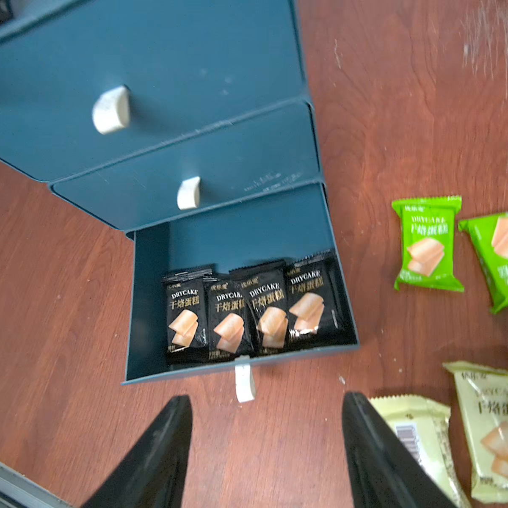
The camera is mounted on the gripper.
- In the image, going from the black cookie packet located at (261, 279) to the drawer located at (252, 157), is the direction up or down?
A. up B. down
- A
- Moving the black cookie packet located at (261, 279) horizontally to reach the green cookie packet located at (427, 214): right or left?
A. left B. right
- B
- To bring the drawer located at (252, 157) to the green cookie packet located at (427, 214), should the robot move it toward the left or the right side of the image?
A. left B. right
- B
